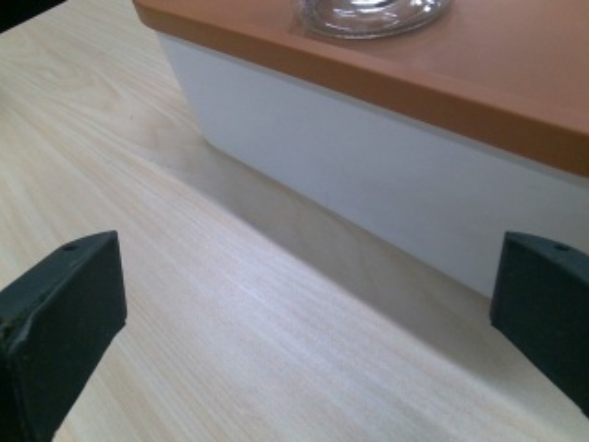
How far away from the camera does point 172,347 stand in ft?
0.59

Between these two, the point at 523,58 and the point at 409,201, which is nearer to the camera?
the point at 523,58

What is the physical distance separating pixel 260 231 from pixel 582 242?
5.49 inches

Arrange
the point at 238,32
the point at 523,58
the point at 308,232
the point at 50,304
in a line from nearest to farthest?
the point at 50,304, the point at 523,58, the point at 238,32, the point at 308,232

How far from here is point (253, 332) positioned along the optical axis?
0.18 meters

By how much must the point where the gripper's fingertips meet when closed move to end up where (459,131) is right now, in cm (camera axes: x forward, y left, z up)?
(0.5, -4.5, 3.2)

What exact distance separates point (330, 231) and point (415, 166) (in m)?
0.07

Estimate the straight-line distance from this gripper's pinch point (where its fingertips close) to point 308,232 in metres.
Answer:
0.10

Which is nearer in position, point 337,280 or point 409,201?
point 409,201

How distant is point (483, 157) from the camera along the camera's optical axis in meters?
0.12

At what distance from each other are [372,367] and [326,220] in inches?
3.16

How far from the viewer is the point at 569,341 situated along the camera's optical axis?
0.08 metres

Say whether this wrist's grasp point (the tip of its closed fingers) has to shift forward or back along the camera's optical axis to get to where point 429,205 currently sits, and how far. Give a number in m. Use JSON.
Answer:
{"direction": "forward", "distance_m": 0.044}

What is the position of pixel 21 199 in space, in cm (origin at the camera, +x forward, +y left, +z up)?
(26.1, 18.7, 1.4)

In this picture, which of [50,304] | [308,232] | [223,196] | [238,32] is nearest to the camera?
[50,304]

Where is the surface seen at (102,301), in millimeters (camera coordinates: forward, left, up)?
(81, 40, -17)

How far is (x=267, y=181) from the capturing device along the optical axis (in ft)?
0.79

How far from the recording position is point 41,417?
0.06 meters

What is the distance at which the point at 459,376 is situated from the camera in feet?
0.52

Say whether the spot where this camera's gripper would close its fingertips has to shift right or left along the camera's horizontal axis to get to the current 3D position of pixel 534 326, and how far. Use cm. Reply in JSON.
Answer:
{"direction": "right", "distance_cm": 4.7}

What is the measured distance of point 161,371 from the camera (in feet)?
0.57

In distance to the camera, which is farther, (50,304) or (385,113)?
(385,113)

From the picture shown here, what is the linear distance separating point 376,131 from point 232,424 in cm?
12.5

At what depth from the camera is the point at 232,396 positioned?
6.42 inches

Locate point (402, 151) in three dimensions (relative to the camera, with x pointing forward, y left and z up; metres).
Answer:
(0.146, -0.038, 0.025)

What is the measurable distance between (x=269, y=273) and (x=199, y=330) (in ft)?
0.14
